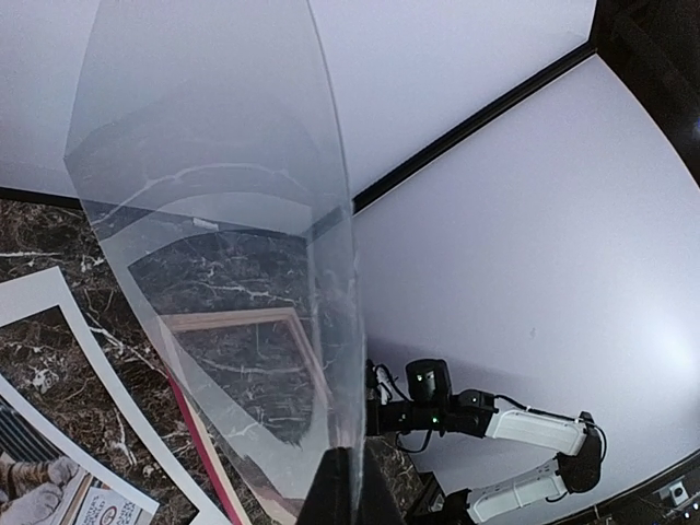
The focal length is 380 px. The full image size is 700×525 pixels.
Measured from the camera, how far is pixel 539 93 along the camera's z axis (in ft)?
2.588

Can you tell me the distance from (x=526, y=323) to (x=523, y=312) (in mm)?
27

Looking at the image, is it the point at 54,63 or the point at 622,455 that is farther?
the point at 622,455

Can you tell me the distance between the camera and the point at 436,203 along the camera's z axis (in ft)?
2.995

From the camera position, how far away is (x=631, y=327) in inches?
26.40

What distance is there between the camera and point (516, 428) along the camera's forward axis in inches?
21.40

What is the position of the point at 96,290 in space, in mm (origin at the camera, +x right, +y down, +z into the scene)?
(-323, 35, 425)

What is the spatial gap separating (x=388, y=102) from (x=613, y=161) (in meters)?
0.559

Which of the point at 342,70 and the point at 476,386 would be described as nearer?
the point at 342,70

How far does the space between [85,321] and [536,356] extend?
87.6 centimetres

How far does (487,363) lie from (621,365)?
0.335m

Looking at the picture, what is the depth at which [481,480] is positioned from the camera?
2.656 feet

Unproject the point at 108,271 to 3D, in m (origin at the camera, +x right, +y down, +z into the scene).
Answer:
(-0.324, 0.011, 0.456)

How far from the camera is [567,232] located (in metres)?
0.759

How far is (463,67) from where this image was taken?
65.1 cm

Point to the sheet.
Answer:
[241, 252]

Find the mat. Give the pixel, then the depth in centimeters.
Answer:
[60,361], 33.5 centimeters

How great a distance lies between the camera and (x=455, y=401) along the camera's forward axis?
23.45 inches

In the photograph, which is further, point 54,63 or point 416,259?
point 416,259
